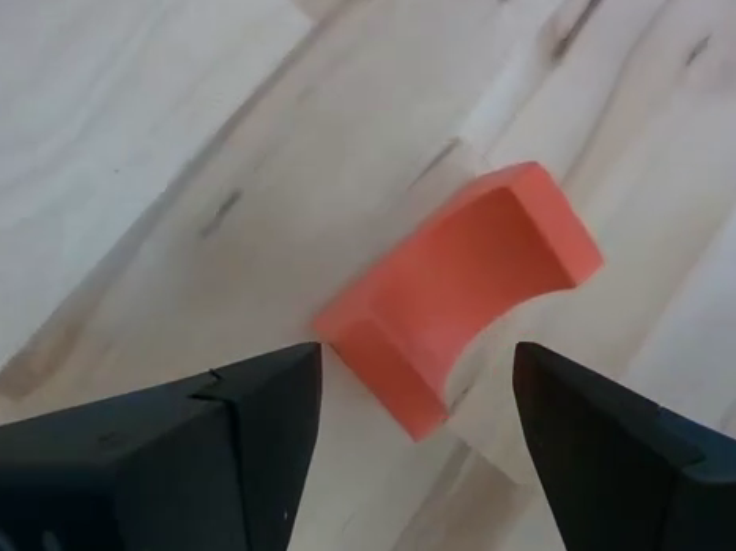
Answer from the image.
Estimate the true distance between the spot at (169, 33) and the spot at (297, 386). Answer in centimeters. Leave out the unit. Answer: 8.6
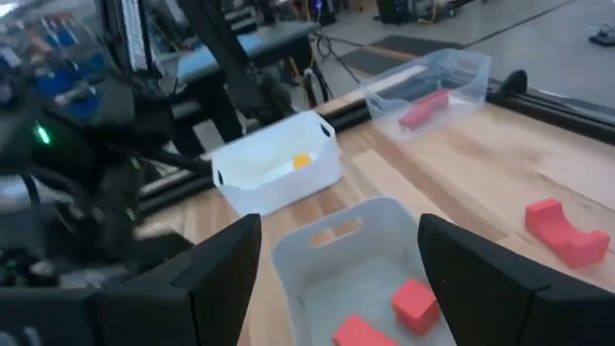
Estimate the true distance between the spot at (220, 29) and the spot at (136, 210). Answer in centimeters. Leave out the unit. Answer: 30.7
